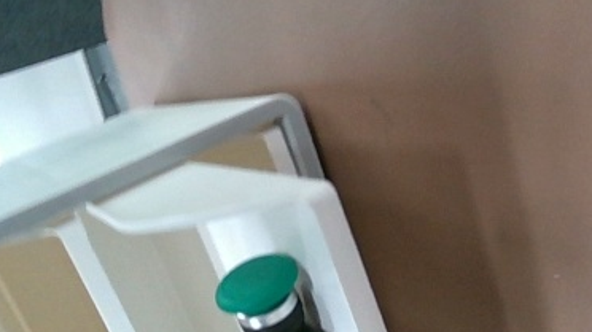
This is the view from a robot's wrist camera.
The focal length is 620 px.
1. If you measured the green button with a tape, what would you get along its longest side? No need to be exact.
approximately 4 cm
